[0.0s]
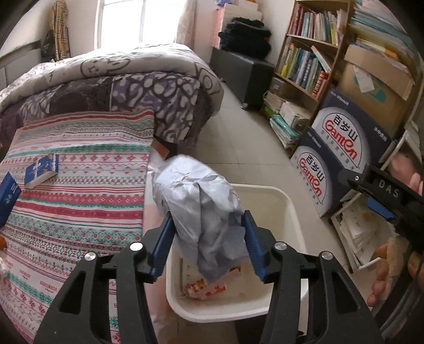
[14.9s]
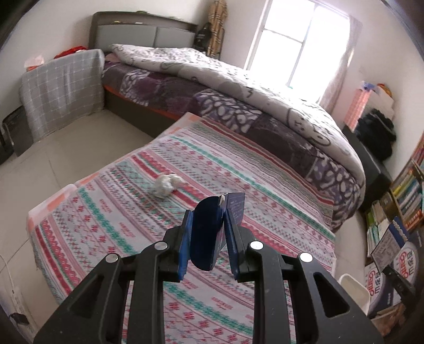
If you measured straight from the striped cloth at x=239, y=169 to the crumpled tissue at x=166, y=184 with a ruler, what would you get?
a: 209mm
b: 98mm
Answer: a: 209mm
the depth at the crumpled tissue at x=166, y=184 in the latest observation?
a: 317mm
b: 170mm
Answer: a: 317mm
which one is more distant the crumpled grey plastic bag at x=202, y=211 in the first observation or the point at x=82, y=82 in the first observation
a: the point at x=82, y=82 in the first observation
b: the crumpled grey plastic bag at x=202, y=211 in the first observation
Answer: a: the point at x=82, y=82 in the first observation
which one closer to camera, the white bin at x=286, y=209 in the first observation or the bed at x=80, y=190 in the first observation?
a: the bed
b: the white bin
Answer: a: the bed
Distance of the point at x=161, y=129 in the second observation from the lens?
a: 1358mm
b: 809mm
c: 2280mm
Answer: b: 809mm
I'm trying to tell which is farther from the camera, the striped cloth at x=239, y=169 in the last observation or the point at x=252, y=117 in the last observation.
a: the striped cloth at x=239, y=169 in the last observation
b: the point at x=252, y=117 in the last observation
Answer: b: the point at x=252, y=117 in the last observation
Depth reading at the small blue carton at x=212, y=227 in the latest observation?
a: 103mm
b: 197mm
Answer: a: 103mm
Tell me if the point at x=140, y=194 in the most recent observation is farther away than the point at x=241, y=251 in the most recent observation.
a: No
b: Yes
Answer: b: Yes
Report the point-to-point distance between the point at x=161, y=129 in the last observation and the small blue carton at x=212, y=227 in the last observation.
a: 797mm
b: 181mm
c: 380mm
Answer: a: 797mm
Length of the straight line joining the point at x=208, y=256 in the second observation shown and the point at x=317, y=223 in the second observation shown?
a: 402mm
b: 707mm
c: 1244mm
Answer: a: 402mm
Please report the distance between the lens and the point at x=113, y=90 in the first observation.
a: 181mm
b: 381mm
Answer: b: 381mm
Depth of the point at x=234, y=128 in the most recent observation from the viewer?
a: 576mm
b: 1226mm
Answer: a: 576mm
